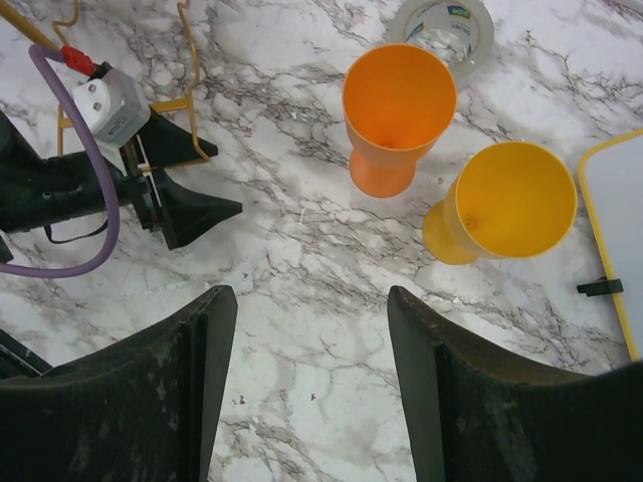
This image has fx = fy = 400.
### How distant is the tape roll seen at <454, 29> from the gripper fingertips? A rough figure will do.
~43 centimetres

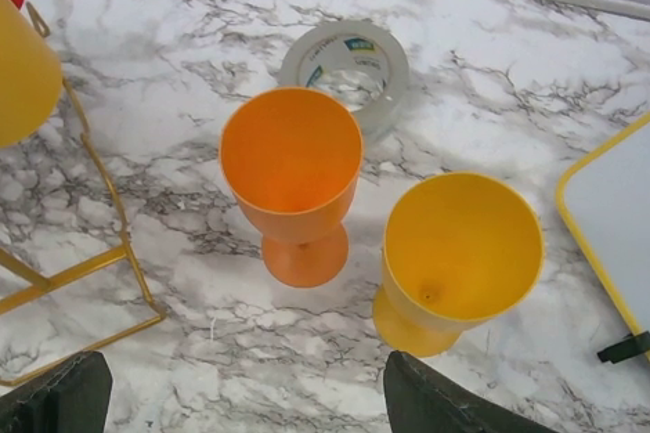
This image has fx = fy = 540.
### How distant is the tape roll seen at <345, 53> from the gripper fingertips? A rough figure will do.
~42 centimetres

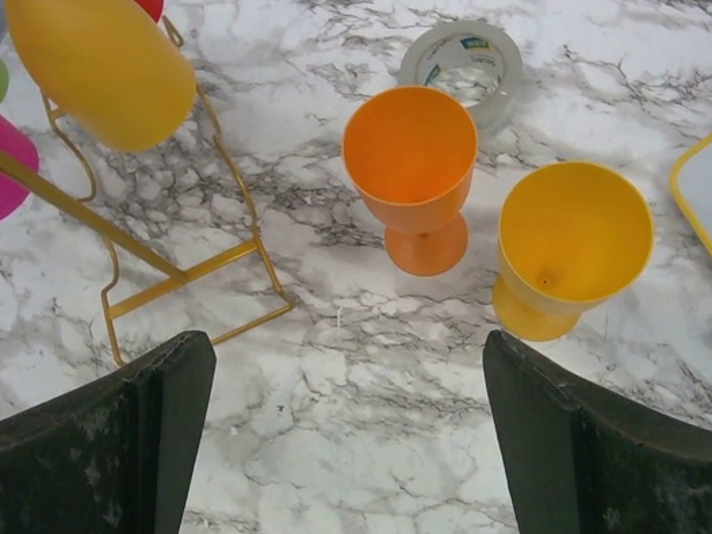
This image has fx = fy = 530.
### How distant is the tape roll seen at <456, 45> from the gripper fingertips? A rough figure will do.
~43 centimetres

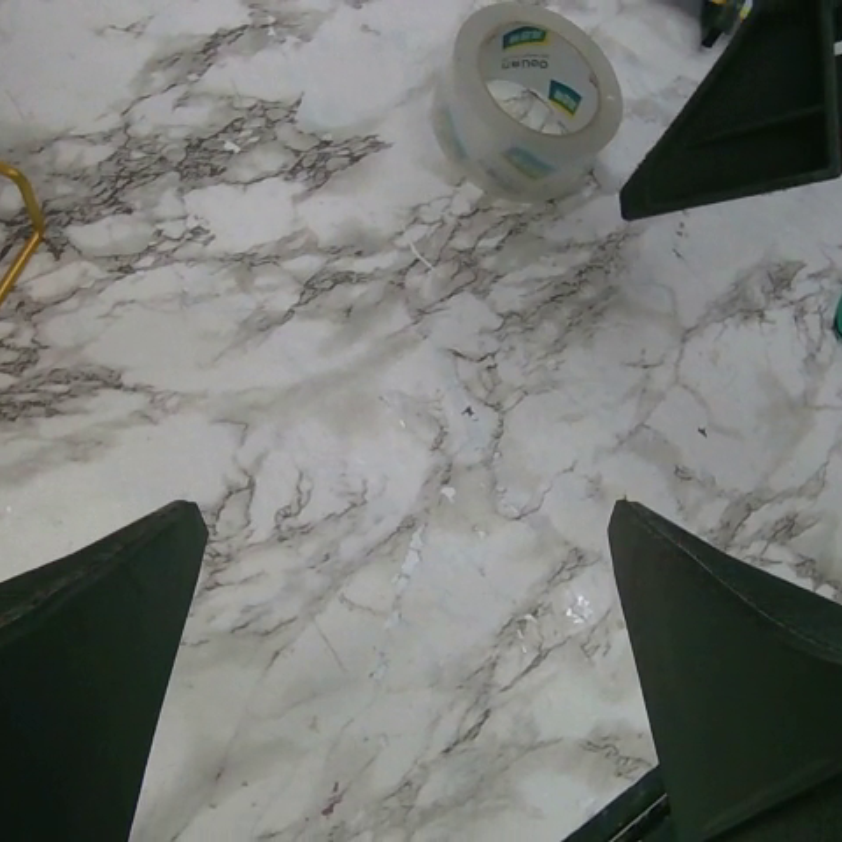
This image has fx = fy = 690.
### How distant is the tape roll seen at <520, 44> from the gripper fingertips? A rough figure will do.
~38 centimetres

